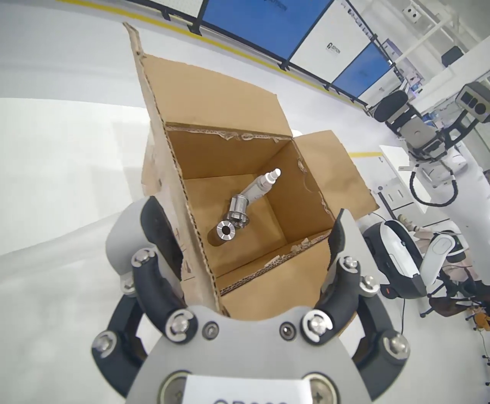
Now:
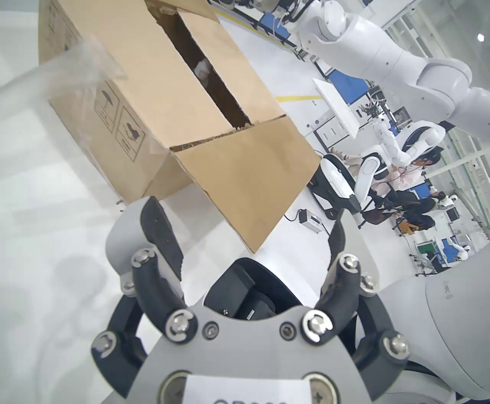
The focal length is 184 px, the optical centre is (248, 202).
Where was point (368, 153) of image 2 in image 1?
[440, 229]
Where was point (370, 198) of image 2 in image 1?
[441, 282]
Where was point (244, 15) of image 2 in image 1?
[317, 78]
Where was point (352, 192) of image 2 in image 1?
[417, 271]
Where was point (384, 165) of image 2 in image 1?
[460, 247]
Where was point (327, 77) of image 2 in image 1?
[399, 134]
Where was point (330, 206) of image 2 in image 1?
[387, 281]
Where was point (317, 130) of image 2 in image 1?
[382, 189]
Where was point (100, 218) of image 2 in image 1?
hidden
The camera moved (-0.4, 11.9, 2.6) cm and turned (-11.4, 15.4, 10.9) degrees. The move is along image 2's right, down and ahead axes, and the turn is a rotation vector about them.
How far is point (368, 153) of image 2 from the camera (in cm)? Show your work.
In image 1: (440, 229)
Lens distortion: too large to triangulate
Estimated depth ≈ 181.3 cm
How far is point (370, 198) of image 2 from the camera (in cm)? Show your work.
In image 1: (441, 282)
Lens distortion: too large to triangulate
Estimated depth ≈ 234.1 cm
